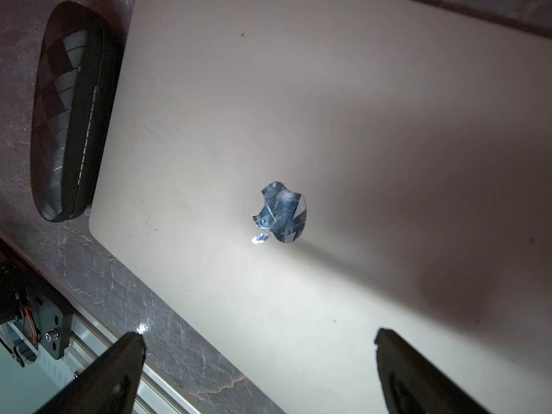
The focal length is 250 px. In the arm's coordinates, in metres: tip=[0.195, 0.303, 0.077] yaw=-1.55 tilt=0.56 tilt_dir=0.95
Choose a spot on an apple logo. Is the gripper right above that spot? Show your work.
Apple logo: at (280, 217)
Going straight down, the gripper lands at: (298, 286)
Gap right in the picture ≈ -0.011 m
Gap up in the picture ≈ 0.037 m
Picture right, in the arm's axes = (cos(yaw), sin(yaw)) = (cos(-1.55), sin(-1.55)) = (0.021, -1.000)
Picture up, in the arm's axes = (-sin(yaw), cos(yaw)) = (1.000, 0.021)
Move = gap right × picture right + gap up × picture up = -0.011 × (0.021, -1.000) + 0.037 × (1.000, 0.021) = (0.037, 0.012) m
New position = tip + move = (0.195, 0.303) + (0.037, 0.012) = (0.232, 0.315) m
Length of the move = √(0.037² + 0.012²) = 0.039 m
Lined up (within 0.02 m)? 0.039 ≥ 0.02, so no
